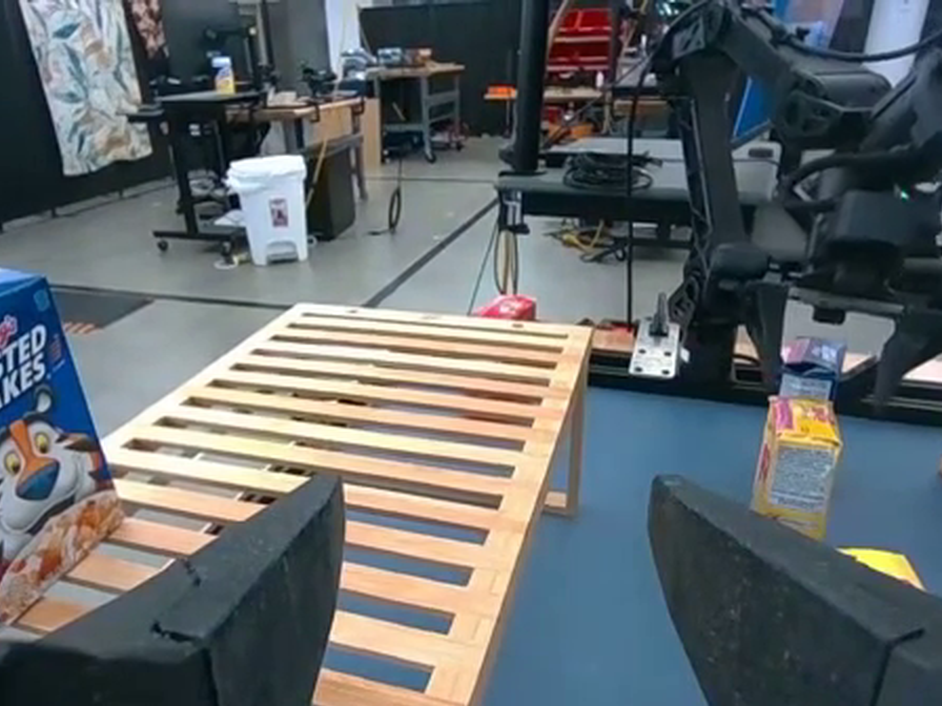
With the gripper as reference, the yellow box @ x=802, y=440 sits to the right.
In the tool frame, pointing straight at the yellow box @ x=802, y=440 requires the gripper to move down.
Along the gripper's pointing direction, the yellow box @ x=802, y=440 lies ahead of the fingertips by 320 millimetres.
